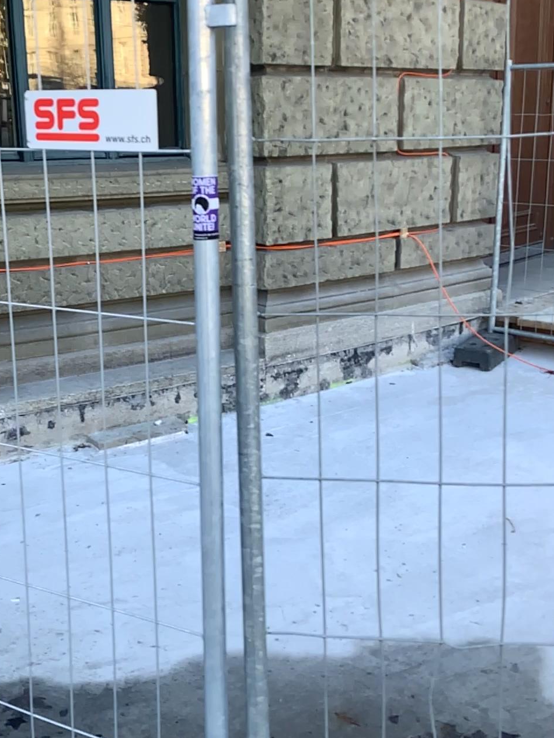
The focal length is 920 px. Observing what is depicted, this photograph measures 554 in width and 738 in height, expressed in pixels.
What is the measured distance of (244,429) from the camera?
1560 millimetres

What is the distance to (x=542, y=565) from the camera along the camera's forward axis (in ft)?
11.7

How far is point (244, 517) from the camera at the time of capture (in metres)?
1.65

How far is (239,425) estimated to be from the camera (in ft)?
5.09

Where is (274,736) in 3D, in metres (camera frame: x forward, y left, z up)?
(2.53, 0.01, -0.97)

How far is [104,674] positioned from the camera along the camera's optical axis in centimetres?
283

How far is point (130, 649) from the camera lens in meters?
2.94

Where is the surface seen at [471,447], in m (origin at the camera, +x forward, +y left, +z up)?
(4.64, -0.96, -0.38)

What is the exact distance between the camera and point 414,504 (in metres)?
4.08

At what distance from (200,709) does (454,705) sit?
28.7 inches

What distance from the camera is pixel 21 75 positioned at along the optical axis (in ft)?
10.1

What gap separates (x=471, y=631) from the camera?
10.4 ft

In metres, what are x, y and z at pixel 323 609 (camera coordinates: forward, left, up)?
(3.33, -0.16, -0.84)

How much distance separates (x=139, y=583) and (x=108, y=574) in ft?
3.26
